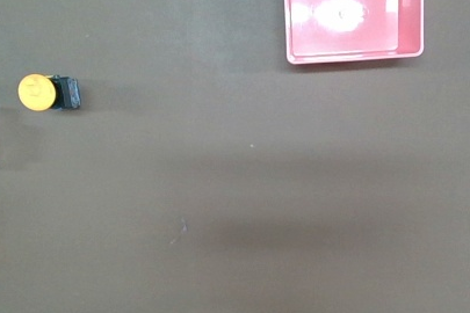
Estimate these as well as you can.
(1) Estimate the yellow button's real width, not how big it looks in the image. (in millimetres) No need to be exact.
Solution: around 39mm
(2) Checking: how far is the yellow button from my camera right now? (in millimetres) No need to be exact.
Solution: around 479mm
